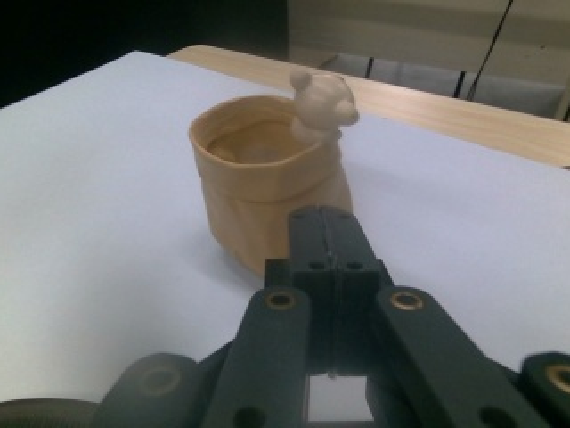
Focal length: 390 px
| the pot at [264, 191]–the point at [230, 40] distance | 42.0 in |
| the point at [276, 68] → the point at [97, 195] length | 11.4 in |
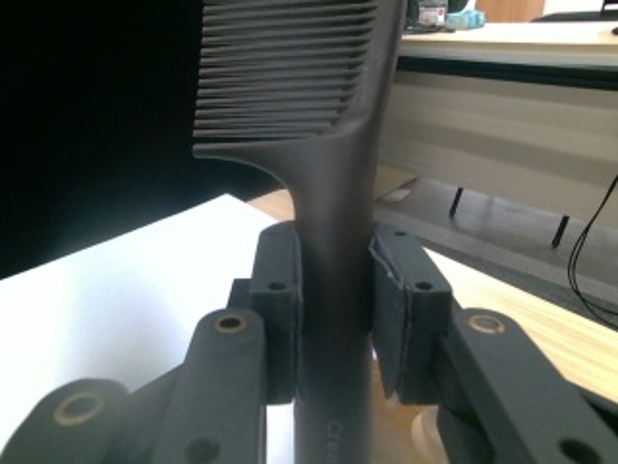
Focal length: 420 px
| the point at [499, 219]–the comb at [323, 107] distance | 74.9 in |
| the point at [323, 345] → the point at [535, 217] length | 77.1 in |
